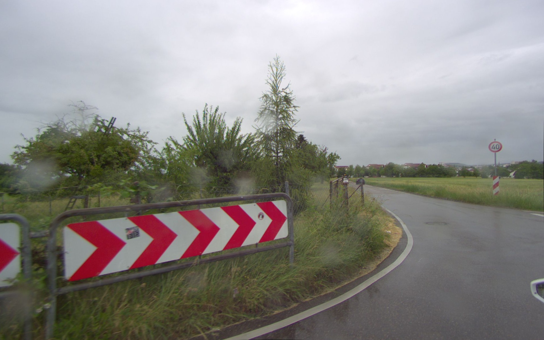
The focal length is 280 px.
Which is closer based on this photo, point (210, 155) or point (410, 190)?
point (210, 155)

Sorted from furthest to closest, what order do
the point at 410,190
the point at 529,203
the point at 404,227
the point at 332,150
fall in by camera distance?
the point at 332,150
the point at 410,190
the point at 529,203
the point at 404,227

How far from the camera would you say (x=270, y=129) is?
1104cm

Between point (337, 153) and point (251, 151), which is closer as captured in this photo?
point (251, 151)

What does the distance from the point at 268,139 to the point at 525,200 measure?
40.6 ft

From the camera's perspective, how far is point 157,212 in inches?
120

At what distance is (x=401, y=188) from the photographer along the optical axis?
30050 mm

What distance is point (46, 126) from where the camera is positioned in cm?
3271

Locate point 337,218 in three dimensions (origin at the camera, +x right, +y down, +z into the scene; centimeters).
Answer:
(129, 89, 562)

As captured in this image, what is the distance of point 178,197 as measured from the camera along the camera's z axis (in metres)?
3.12

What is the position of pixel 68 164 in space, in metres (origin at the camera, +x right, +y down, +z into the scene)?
(-7.65, -0.27, 10.41)

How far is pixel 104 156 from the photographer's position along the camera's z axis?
428 inches

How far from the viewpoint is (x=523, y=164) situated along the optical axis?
14366 mm

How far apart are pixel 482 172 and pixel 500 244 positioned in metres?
3.79

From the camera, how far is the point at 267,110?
11.4 metres

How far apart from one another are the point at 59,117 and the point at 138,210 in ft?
116

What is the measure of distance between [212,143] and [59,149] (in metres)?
9.01

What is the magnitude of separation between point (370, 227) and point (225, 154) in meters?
14.0

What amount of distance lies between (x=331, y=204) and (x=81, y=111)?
35.3 meters

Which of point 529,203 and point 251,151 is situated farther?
point 251,151

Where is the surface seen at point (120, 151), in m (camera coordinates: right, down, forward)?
(-6.29, -0.83, 11.44)

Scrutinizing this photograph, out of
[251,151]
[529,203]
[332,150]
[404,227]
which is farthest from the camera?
[332,150]

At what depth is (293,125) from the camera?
11.1m
